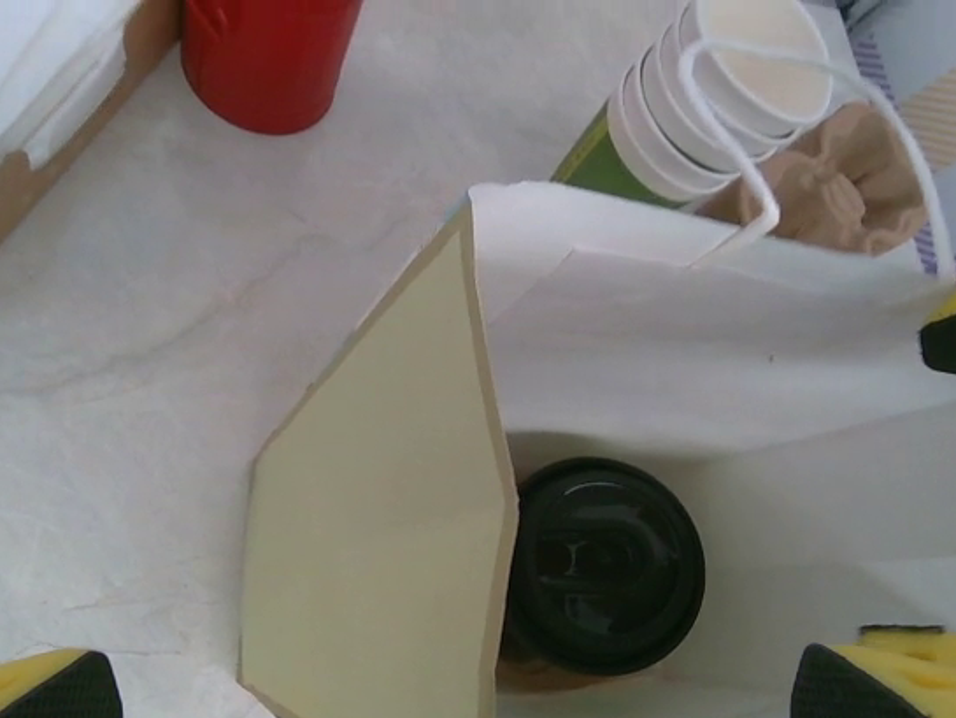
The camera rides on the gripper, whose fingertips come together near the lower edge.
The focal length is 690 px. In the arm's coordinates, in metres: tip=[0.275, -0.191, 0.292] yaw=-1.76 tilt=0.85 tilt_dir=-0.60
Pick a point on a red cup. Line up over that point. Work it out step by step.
Red cup: pixel (262, 60)
Where the gripper would land: (217, 653)
Gap right in the image ≈ -0.012 m (measured parallel to the ground, though from here the point appears right of the landing spot)
Gap up in the image ≈ 0.291 m
Image right, in the arm's axes = (cos(yaw), sin(yaw)) = (cos(-1.76), sin(-1.76)) = (-0.188, -0.982)
Image up, in the arm's axes = (-sin(yaw), cos(yaw)) = (0.982, -0.188)
Move = gap right * image right + gap up * image up = -0.012 * (-0.188, -0.982) + 0.291 * (0.982, -0.188) = (0.288, -0.043) m
New position = tip + move = (0.275, -0.191) + (0.288, -0.043) = (0.563, -0.234) m
Distance to move = sqrt(0.288^2 + (-0.043)^2) = 0.291 m
Lined up before moving (within 0.02 m)? 0.291 >= 0.02, so no
